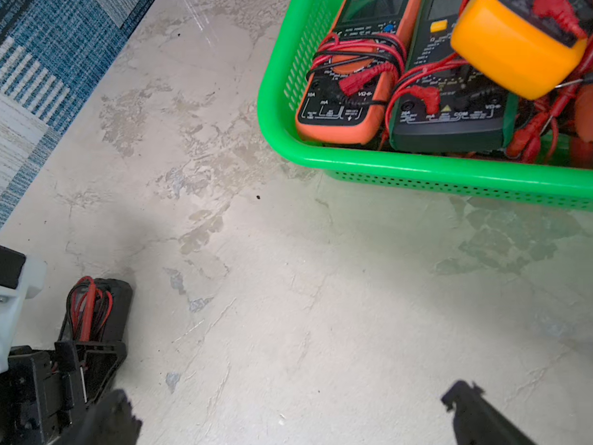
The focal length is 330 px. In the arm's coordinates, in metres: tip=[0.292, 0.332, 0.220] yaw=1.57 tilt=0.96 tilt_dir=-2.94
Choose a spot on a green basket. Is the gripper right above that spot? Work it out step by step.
Green basket: at (436, 170)
Where the gripper would land: (361, 406)
Error right in the image ~ 0.072 m
Error up in the image ~ 0.133 m
Image right, in the arm's axes = (cos(yaw), sin(yaw)) = (cos(1.57), sin(1.57)) = (0.001, 1.000)
Image up, in the arm's axes = (-sin(yaw), cos(yaw)) = (-1.000, 0.001)
Move = error right * image right + error up * image up = 0.072 * (0.001, 1.000) + 0.133 * (-1.000, 0.001) = (-0.133, 0.072) m
Target = tip + move = (0.292, 0.332) + (-0.133, 0.072) = (0.159, 0.404) m
Length of the move = sqrt((-0.133)**2 + 0.072**2) = 0.151 m
Lined up (within 0.02 m)? 0.151 >= 0.02, so no
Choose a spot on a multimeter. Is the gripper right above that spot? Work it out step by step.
Multimeter: at (102, 303)
Where the gripper would land: (361, 406)
Error right in the image ~ -0.251 m
Error up in the image ~ 0.086 m
Image right, in the arm's axes = (cos(yaw), sin(yaw)) = (cos(1.57), sin(1.57)) = (0.001, 1.000)
Image up, in the arm's axes = (-sin(yaw), cos(yaw)) = (-1.000, 0.001)
Move = error right * image right + error up * image up = -0.251 * (0.001, 1.000) + 0.086 * (-1.000, 0.001) = (-0.086, -0.251) m
Target = tip + move = (0.292, 0.332) + (-0.086, -0.251) = (0.206, 0.081) m
Length of the move = sqrt((-0.086)**2 + (-0.251)**2) = 0.265 m
Lined up (within 0.02 m)? 0.265 >= 0.02, so no
